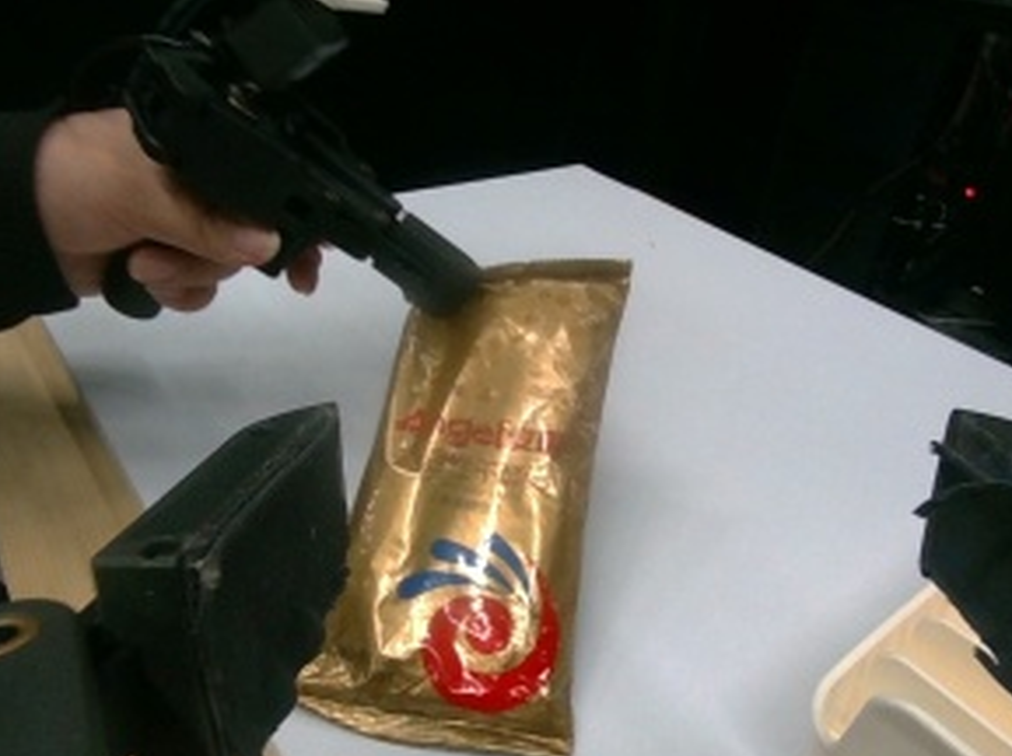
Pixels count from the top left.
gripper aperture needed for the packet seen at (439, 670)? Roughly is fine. 9 centimetres wide.
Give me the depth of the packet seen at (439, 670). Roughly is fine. Estimated at 25 centimetres.
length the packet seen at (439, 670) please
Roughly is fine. 18 centimetres end to end.
